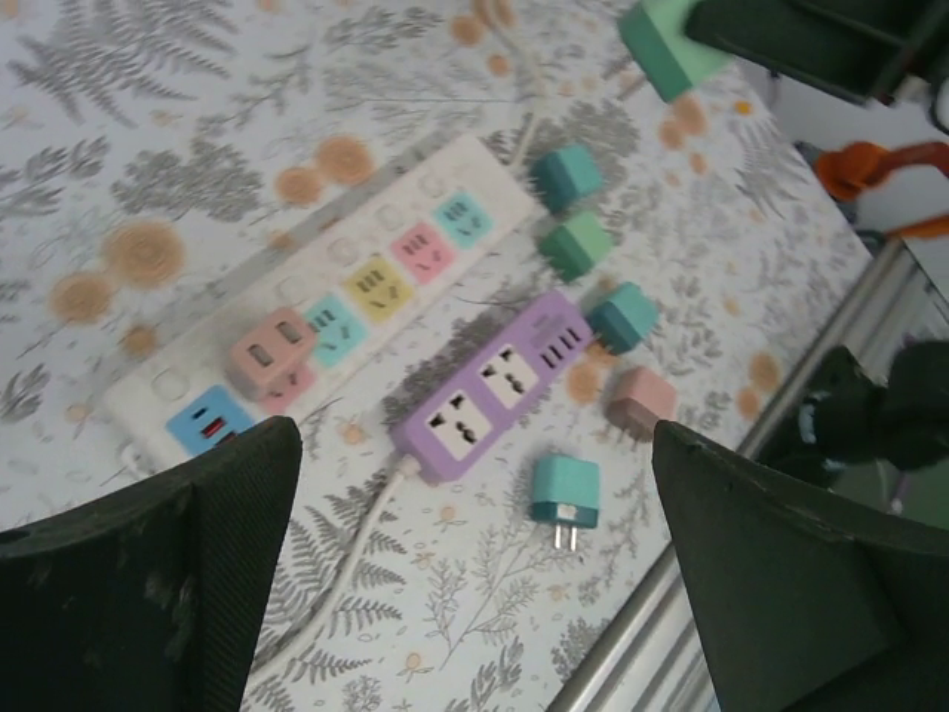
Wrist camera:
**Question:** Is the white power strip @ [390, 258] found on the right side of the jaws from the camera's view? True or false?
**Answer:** false

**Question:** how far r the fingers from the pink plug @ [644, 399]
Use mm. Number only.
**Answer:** 312

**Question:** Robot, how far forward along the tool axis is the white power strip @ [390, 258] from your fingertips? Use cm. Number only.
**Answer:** 21

